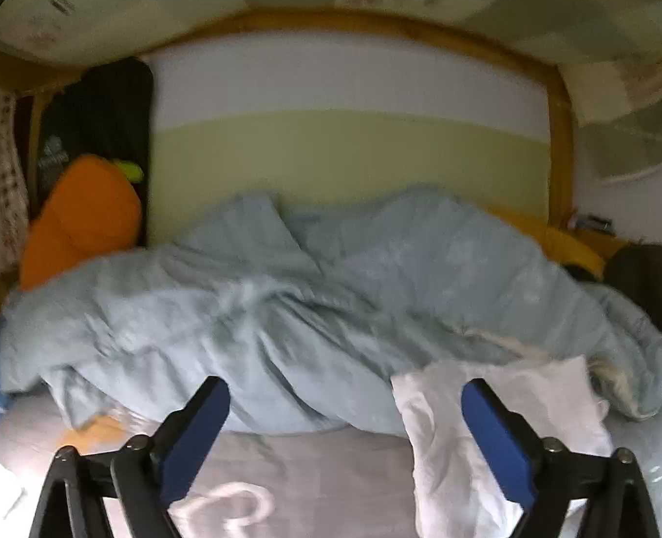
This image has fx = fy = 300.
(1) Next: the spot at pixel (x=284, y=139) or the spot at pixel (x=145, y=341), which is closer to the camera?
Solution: The spot at pixel (x=145, y=341).
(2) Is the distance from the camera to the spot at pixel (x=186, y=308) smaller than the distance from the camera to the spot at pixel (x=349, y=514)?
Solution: No.
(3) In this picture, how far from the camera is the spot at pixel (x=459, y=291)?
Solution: 55.3 centimetres.
